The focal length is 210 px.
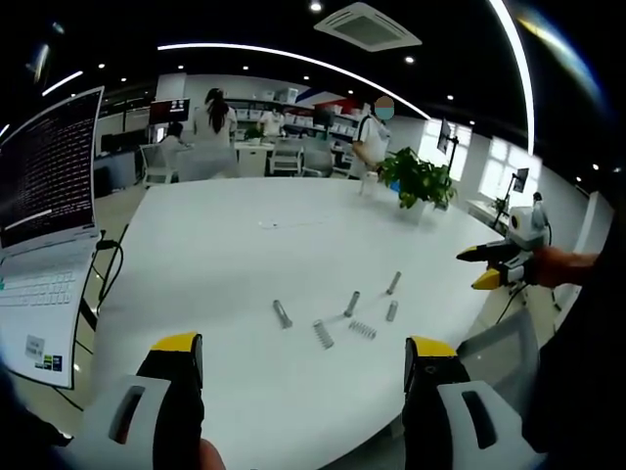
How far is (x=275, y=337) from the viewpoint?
0.312 meters

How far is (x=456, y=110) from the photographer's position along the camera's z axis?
337.5cm

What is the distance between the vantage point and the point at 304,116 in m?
5.185

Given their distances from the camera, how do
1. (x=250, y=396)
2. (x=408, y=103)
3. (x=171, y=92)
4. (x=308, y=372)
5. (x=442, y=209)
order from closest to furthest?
(x=250, y=396) → (x=308, y=372) → (x=442, y=209) → (x=171, y=92) → (x=408, y=103)

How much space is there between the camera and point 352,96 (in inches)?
209.40

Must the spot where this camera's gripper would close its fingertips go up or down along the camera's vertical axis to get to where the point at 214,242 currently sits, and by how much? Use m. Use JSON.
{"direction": "up", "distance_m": 0.064}

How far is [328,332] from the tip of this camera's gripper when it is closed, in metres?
0.243

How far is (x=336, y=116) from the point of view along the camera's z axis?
5097mm

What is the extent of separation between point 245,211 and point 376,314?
1.803ft

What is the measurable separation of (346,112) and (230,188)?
620.1 cm

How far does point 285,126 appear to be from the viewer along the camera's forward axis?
495.7 centimetres

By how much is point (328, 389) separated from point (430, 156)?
20.855 feet

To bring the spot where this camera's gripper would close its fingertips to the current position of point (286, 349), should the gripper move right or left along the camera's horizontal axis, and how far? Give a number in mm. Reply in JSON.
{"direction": "left", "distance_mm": 38}

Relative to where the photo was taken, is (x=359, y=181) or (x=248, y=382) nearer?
(x=248, y=382)

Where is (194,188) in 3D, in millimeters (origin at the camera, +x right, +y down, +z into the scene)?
(-548, -268, 864)

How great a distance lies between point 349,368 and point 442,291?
372mm

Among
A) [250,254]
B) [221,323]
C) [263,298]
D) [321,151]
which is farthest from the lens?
[321,151]

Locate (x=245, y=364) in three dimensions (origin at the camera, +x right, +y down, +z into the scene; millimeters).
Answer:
(-93, 177, 258)

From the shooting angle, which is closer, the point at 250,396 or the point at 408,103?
the point at 250,396

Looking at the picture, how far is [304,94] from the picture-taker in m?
4.937

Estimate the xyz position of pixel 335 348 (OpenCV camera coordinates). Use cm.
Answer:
(4.6, 17.1, 31.0)

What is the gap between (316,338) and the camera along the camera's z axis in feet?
1.059

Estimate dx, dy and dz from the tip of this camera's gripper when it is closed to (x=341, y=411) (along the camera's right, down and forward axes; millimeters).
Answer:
(43, 171, 98)

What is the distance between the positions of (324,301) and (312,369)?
153 mm

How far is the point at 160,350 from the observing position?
2.76 inches

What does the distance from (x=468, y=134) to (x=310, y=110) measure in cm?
451.7
